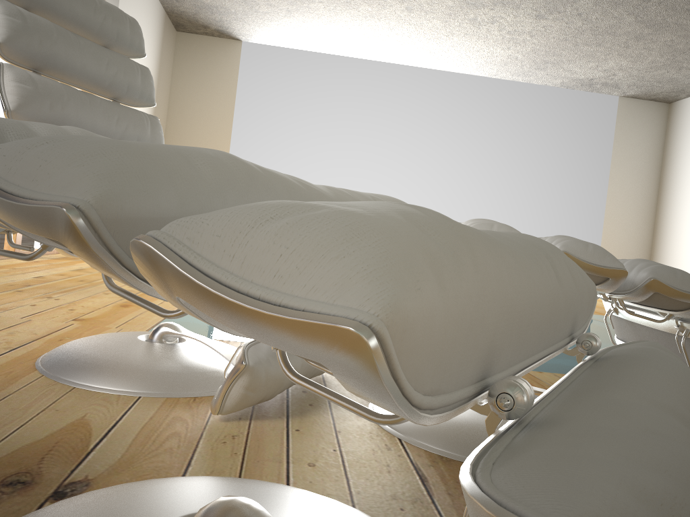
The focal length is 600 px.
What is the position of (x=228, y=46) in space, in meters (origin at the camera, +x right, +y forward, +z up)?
(-1.33, 6.81, 2.22)

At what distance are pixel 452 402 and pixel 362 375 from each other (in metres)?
0.08

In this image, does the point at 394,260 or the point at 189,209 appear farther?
the point at 189,209

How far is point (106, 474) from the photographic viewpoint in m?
0.84

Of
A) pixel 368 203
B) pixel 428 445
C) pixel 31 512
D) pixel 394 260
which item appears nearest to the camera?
pixel 394 260

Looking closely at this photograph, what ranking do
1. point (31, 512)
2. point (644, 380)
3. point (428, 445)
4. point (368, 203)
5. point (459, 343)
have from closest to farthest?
point (459, 343) → point (368, 203) → point (644, 380) → point (31, 512) → point (428, 445)

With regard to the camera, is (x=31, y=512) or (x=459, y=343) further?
(x=31, y=512)

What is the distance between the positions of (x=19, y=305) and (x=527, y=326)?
2116 mm

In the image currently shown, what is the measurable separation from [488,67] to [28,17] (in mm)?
6019

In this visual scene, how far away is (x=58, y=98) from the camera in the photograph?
1.41 metres

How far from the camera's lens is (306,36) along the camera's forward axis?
639 cm

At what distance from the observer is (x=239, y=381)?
43.4 inches

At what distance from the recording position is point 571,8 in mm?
4908

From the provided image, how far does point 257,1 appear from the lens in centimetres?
557

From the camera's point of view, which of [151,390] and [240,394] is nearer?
[240,394]

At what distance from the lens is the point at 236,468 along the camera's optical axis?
0.92m

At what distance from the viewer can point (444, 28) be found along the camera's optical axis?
5.70 meters

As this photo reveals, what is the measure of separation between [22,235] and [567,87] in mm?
6070

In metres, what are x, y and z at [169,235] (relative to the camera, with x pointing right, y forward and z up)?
(-0.07, 0.25, 0.00)

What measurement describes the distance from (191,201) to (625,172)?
783 centimetres

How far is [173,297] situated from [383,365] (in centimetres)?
11

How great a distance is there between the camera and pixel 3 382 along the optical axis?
1.20 metres

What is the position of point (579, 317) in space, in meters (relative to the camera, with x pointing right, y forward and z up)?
(0.23, 0.58, -0.08)
